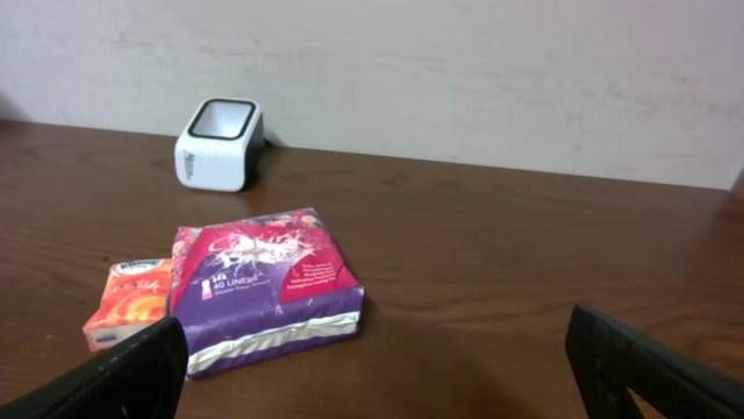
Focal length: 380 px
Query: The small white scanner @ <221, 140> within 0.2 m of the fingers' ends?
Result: No.
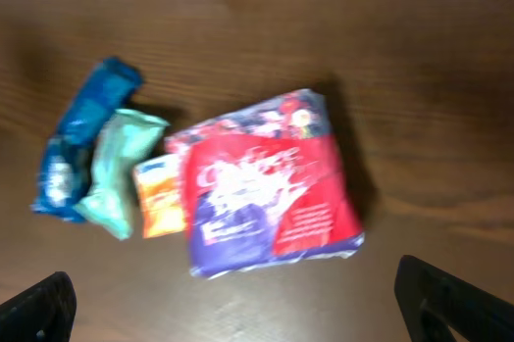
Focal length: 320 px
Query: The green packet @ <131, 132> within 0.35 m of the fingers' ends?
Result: Yes.
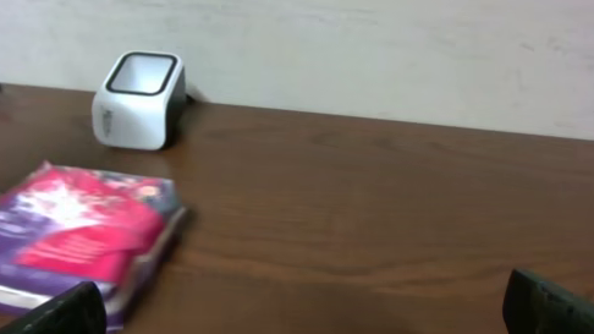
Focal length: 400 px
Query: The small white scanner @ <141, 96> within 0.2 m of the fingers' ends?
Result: No.
